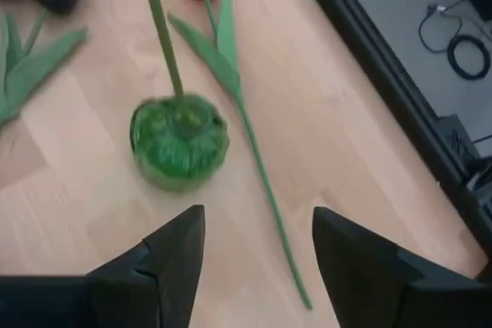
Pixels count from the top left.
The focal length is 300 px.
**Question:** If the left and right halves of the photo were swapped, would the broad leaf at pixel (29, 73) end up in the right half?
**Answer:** yes

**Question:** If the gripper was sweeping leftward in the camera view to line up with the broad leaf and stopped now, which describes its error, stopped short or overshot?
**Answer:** stopped short

